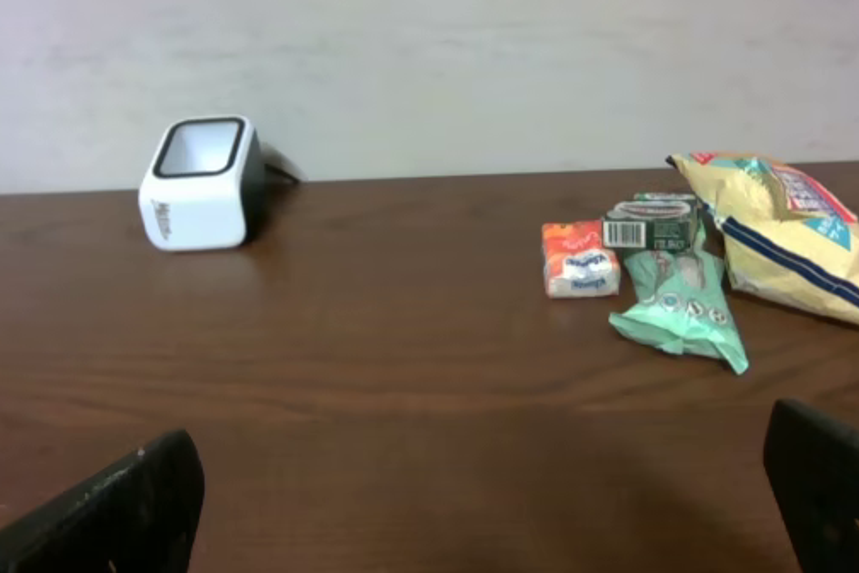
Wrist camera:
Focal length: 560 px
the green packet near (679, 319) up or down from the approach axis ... down
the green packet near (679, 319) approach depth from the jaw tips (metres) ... 0.222
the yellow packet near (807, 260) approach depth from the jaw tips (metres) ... 0.246
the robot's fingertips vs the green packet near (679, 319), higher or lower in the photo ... lower
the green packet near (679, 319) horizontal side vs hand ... right
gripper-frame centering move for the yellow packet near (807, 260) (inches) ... right: 8.4, down: 2.8
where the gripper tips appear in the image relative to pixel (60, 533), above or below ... above
